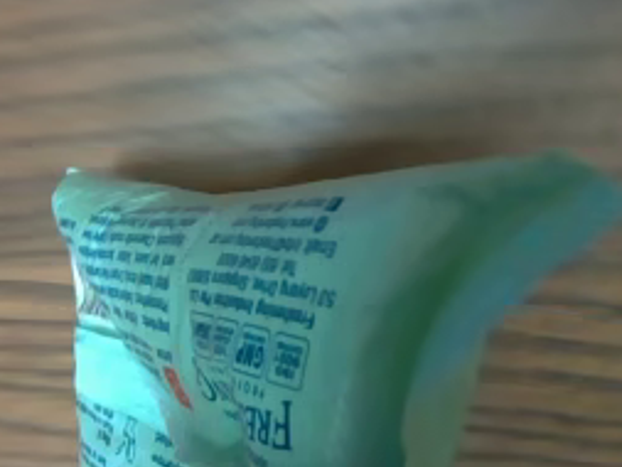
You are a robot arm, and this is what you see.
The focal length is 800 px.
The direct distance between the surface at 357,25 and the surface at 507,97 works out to 1.4 in.
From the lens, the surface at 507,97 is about 6.6 in away.
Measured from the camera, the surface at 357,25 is 6.7 in away.
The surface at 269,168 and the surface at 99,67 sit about 1.7 in from each other.
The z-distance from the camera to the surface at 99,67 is 7.0 in.
